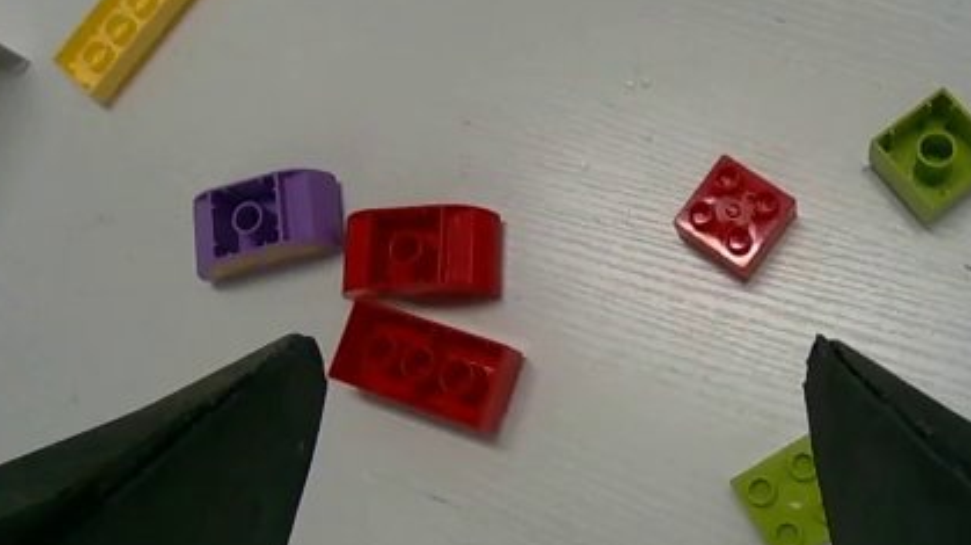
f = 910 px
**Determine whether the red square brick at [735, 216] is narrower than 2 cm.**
No.

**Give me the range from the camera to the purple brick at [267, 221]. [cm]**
36.4

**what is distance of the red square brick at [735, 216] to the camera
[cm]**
32.2

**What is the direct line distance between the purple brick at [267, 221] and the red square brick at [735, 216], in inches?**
7.3

